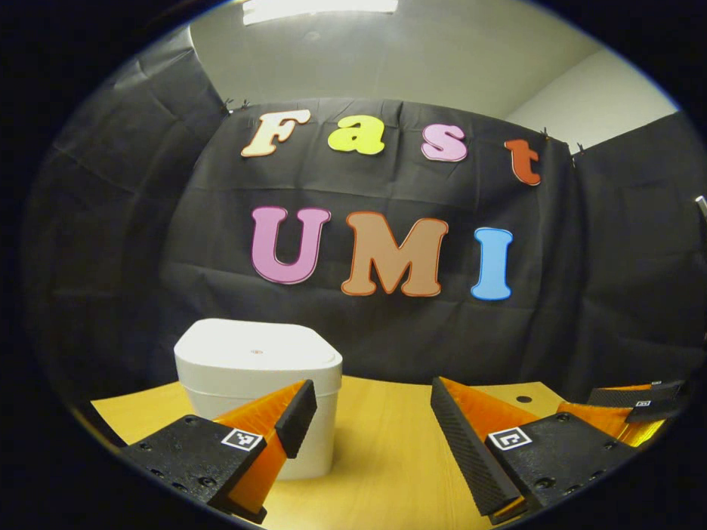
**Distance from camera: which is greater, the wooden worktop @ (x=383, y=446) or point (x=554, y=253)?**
Probably point (x=554, y=253).

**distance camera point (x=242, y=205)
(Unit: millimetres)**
Roughly 809 millimetres.

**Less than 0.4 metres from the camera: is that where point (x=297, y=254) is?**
nope

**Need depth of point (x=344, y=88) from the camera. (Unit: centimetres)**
155 centimetres, roughly.

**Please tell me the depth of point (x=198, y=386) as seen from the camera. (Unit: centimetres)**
I'd estimate 19 centimetres.

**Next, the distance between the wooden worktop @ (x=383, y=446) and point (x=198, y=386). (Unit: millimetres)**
approx 393 millimetres

